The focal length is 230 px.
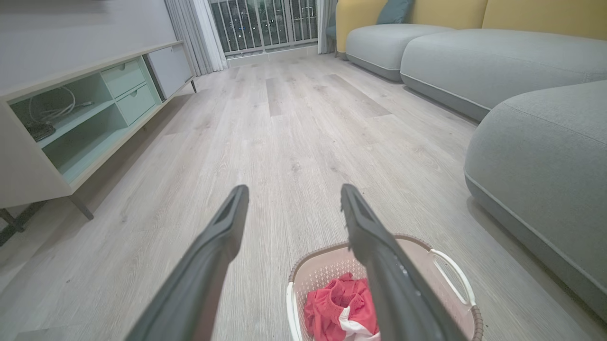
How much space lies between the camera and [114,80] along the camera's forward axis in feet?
3.895

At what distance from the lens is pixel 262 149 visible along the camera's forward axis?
125.0 centimetres

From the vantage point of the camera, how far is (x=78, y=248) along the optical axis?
0.810 metres

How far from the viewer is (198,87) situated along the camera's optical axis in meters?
2.827

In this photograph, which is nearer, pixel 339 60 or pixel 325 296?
pixel 325 296

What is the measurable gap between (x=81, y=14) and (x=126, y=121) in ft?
3.384

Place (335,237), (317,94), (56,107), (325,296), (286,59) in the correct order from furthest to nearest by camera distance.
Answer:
1. (286,59)
2. (317,94)
3. (56,107)
4. (335,237)
5. (325,296)

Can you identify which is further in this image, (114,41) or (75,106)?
(114,41)

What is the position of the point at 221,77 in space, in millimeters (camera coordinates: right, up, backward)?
(-1109, 1202, -3227)

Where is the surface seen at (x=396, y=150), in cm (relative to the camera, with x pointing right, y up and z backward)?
(44.2, 5.9, -106.3)

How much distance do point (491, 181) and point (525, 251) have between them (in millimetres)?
205

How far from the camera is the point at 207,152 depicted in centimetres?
130.8

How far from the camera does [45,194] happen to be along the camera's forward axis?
767mm

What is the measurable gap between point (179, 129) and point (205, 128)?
8.78 inches

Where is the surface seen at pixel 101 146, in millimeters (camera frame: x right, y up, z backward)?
(-962, 79, -1091)

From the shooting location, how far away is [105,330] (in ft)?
1.823

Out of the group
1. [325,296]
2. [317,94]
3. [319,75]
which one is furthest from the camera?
[319,75]

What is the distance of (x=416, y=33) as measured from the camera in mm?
1716

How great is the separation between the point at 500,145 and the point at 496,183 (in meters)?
0.098

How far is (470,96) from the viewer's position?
112.7cm

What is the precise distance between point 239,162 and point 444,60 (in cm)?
125.7

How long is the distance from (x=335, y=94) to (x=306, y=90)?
349 millimetres
